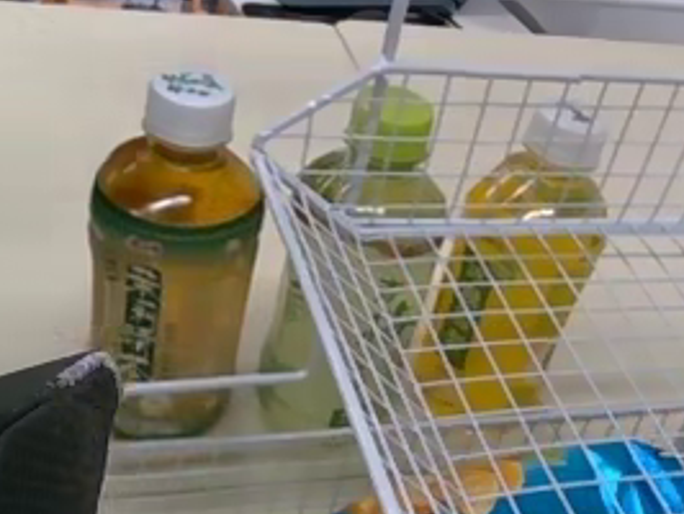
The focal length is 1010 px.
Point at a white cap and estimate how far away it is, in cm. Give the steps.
Location: (191, 104)
Endpoints: (147, 109), (232, 109)
Apparent size = 232 - 147 = 85 px
Real size ≈ 2.7 cm
Distance from the camera = focal length × real size / apparent size = 1010 × 2.7 / 85 = 32.1 cm
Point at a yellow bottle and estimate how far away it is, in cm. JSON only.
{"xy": [513, 286], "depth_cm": 38.3}
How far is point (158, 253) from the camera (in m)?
0.338
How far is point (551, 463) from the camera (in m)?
0.287
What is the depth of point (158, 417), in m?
0.380
